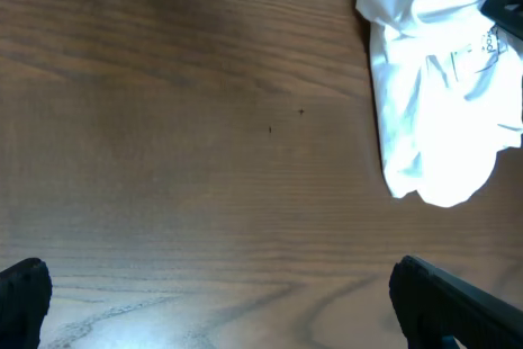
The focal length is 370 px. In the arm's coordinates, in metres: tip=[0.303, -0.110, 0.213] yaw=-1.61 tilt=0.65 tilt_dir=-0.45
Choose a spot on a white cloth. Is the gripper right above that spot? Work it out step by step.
White cloth: pixel (448, 62)
Going straight down, the gripper lands at: (142, 221)
Error right in the image ≈ 0.271 m
Error up in the image ≈ 0.150 m
Image right, in the arm's axes = (cos(yaw), sin(yaw)) = (cos(-1.61), sin(-1.61)) = (-0.039, -0.999)
Image up, in the arm's axes = (-sin(yaw), cos(yaw)) = (0.999, -0.039)
Move = error right × image right + error up × image up = 0.271 × (-0.039, -0.999) + 0.150 × (0.999, -0.039) = (0.139, -0.277) m
Goal = tip + move = (0.303, -0.110) + (0.139, -0.277) = (0.442, -0.387) m
Length of the move = √(0.139² + (-0.277)²) = 0.310 m
Lined up (within 0.02 m)? 0.310 ≥ 0.02, so no
